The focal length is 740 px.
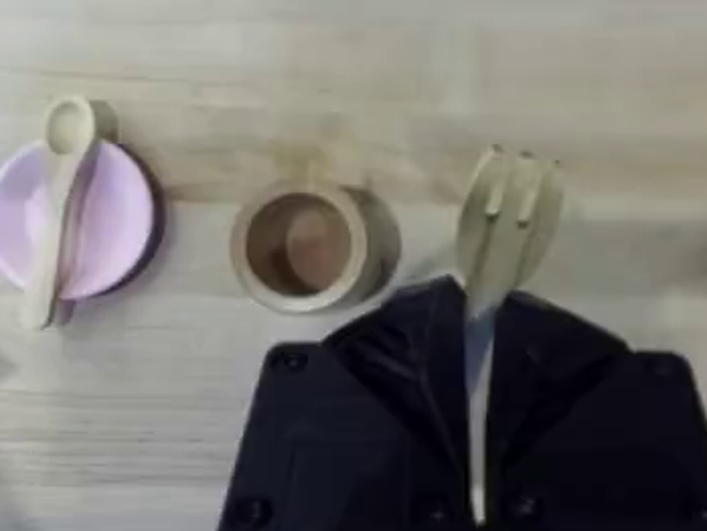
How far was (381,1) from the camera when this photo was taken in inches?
14.70

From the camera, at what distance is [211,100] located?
381mm

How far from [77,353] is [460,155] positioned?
0.686 ft

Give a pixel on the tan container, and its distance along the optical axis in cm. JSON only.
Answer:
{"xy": [302, 246], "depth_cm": 34.7}

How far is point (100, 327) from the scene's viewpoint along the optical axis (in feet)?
1.254

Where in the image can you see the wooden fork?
(503,228)

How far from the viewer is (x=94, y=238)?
38.0 cm

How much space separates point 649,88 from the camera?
355 mm

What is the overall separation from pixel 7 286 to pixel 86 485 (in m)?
0.103

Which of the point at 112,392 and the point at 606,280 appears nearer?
the point at 606,280

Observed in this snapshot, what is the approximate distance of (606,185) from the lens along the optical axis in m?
0.356

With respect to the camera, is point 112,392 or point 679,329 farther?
point 112,392

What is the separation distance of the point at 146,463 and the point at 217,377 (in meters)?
0.052

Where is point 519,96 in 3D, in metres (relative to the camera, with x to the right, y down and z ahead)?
(0.083, -0.085, 0.363)

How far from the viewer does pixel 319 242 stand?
34.7cm

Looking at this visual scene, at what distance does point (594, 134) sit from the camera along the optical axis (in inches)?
14.07

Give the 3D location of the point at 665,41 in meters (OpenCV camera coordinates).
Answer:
(0.157, -0.114, 0.355)

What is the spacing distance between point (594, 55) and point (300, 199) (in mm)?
167
